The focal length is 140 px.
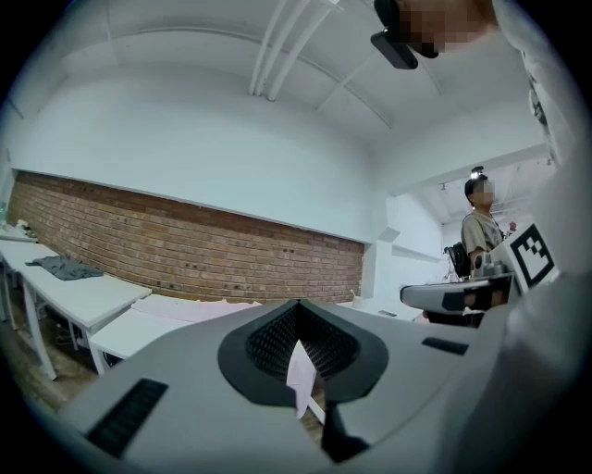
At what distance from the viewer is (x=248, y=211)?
651 mm

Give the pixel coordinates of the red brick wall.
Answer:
(185,244)

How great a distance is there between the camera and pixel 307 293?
0.907m

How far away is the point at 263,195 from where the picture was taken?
27.33 inches
